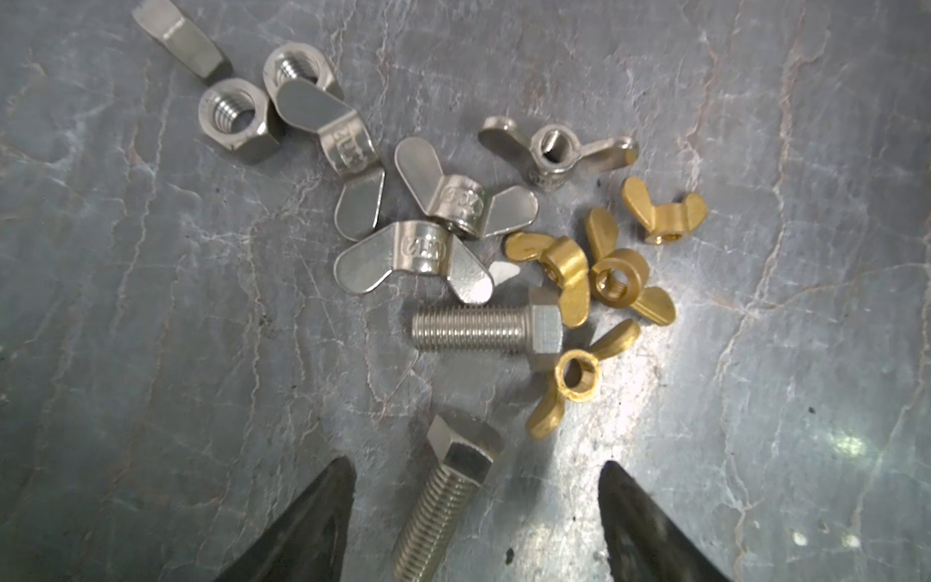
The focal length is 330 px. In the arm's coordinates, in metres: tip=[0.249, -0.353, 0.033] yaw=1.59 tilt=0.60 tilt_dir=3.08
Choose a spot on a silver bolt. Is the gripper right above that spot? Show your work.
Silver bolt: at (515, 330)
Going straight down, the gripper lands at: (473, 464)
Error right in the image: about 0.014 m
Error up in the image: about 0.038 m
Image right, in the arm's axes = (cos(yaw), sin(yaw)) = (cos(1.59), sin(1.59)) = (-0.019, 1.000)
Image up, in the arm's axes = (-sin(yaw), cos(yaw)) = (-1.000, -0.019)
Move = error right * image right + error up * image up = 0.014 * (-0.019, 1.000) + 0.038 * (-1.000, -0.019) = (-0.038, 0.013) m
Target = tip + move = (0.249, -0.353) + (-0.038, 0.013) = (0.211, -0.340) m
Length of the move = sqrt((-0.038)^2 + 0.013^2) = 0.040 m
Lined up (within 0.02 m)? 0.040 >= 0.02, so no
